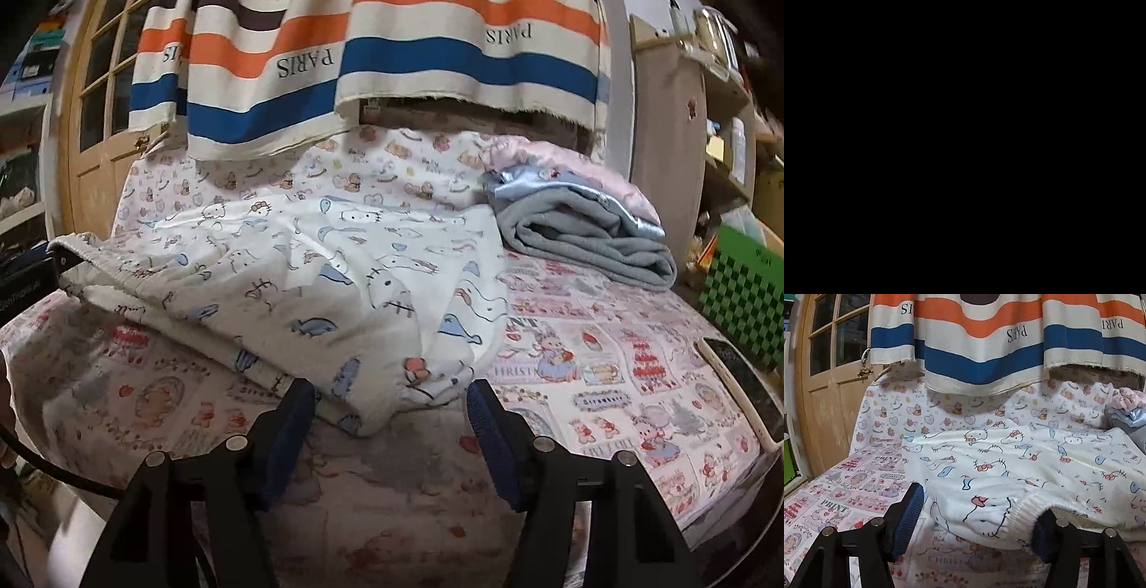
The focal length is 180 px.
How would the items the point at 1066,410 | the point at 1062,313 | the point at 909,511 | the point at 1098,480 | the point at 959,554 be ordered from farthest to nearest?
the point at 1066,410, the point at 1062,313, the point at 1098,480, the point at 959,554, the point at 909,511

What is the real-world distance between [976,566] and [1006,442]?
0.268 m

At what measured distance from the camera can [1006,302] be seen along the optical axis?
33.7 cm

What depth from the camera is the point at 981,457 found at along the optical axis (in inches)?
11.91

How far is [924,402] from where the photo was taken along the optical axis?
21.02 inches

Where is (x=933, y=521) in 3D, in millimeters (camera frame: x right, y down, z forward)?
(-32, 80, 166)

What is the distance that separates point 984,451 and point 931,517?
0.565 ft

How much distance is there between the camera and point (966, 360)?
1.315 feet

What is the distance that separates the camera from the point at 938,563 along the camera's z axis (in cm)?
12.0

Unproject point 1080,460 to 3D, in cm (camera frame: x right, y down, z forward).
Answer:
(19.0, 3.3, 25.3)

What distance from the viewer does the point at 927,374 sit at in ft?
1.504

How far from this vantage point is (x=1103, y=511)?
0.440ft

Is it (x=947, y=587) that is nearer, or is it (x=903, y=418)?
(x=947, y=587)

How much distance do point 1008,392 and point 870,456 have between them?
1.290ft

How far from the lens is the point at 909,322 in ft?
1.276

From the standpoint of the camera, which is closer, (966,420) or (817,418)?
(966,420)

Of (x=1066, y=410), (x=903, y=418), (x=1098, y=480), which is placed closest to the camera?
(x=1098, y=480)

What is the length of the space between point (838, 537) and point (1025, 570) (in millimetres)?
130

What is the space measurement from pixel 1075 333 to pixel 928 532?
21.42 inches

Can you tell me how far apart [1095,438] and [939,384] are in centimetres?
43.8

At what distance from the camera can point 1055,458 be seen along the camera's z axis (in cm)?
27.5

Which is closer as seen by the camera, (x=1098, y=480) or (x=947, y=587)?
(x=947, y=587)

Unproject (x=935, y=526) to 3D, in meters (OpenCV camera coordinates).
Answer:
(-0.028, 0.083, 0.158)
